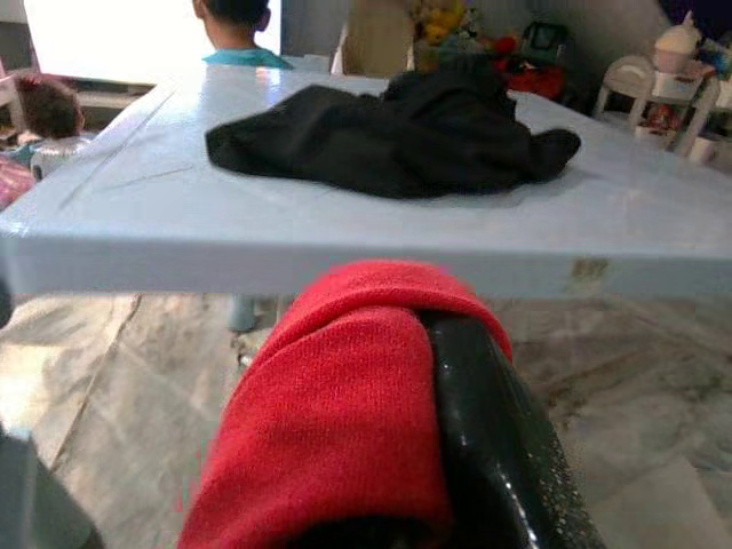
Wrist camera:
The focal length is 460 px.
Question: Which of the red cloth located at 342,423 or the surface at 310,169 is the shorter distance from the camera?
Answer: Comparing the red cloth located at 342,423 with the surface at 310,169, the nearer to the camera is the red cloth located at 342,423.

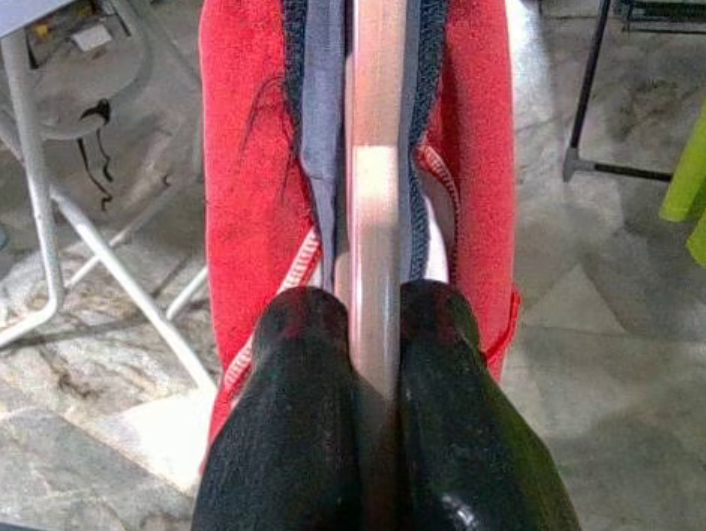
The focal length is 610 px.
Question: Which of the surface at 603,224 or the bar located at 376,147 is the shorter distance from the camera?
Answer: Comparing the surface at 603,224 with the bar located at 376,147, the nearer to the camera is the bar located at 376,147.

